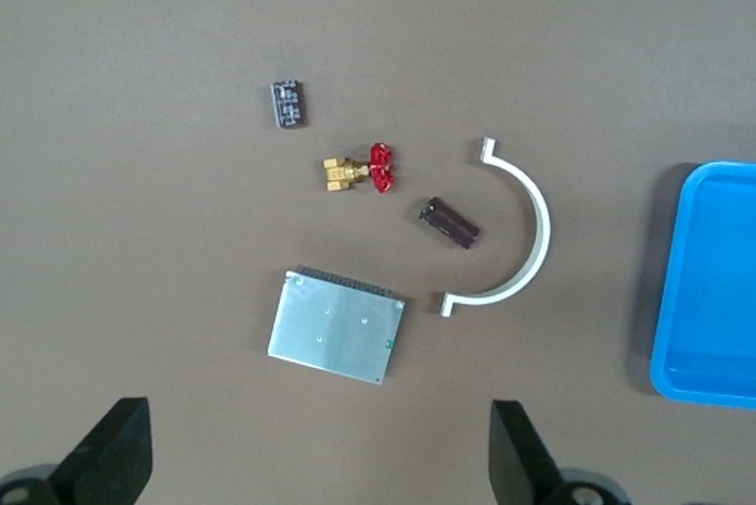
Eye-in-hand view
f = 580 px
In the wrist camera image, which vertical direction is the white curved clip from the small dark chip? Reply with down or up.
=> Down.
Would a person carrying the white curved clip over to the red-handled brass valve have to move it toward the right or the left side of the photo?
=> Left.
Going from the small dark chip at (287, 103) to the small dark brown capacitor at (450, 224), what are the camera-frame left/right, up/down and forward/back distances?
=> Right by 17.1 cm, down by 12.7 cm, forward by 0.5 cm.
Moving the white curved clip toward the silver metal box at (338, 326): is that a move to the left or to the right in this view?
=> Left.
